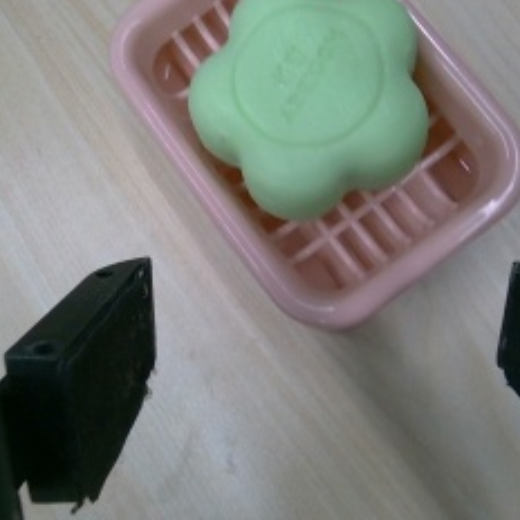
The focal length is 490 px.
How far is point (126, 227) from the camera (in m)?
0.181
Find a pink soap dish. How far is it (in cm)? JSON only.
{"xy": [335, 263], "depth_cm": 15.0}
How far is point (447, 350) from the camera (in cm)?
16.2
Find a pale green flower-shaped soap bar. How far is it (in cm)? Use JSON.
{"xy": [308, 104], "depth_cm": 12.3}
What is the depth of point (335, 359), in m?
0.165
